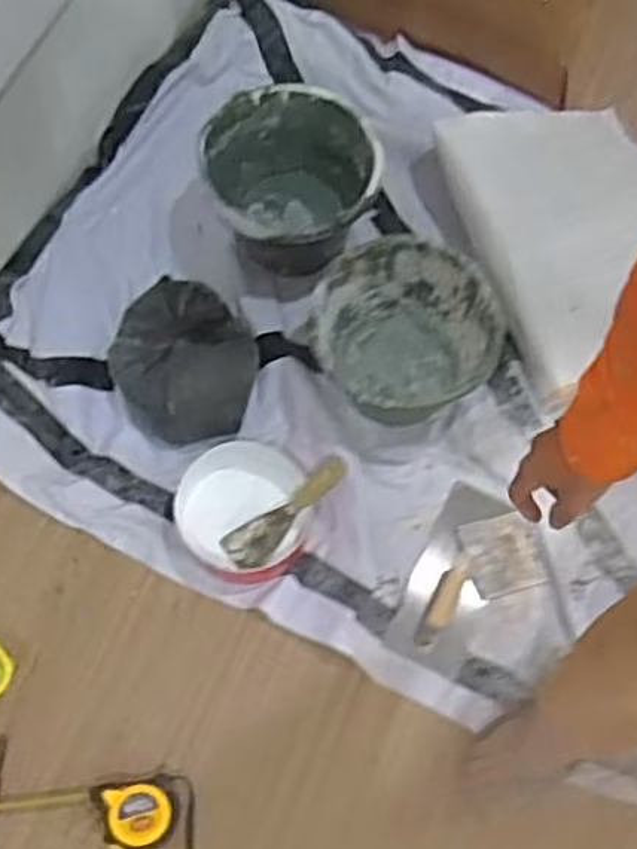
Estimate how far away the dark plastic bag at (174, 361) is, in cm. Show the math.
Edges: (182, 279), (182, 446)
Physical size ≈ 22.8 cm
Size in the image = 446 - 279 = 167 px
Focal length ≈ 910 px
Distance = focal length * physical size / size in the image = 910 * 22.8 / 167 = 124.2 cm
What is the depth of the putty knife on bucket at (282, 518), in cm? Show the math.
Edges: (228, 558), (347, 467)
Physical size ≈ 20.1 cm
Size in the image = sqrt((347 - 228)^2 + (558 - 467)^2) = 150 px
Distance = focal length * physical size / size in the image = 910 * 20.1 / 150 = 121.9 cm
